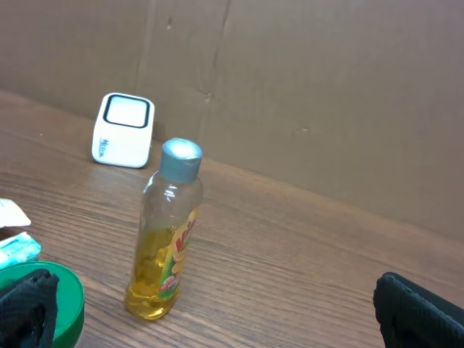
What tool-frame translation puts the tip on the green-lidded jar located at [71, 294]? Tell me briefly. 94 mm left, 79 mm down and 72 mm forward.
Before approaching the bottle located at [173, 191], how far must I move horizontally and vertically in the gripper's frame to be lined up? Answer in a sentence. Move the gripper 39 mm left and 42 mm down.
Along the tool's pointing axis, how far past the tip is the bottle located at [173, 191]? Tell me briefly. Close to 139 mm.
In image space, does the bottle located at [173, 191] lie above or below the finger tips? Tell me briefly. In the picture, the bottle located at [173, 191] is above the finger tips.
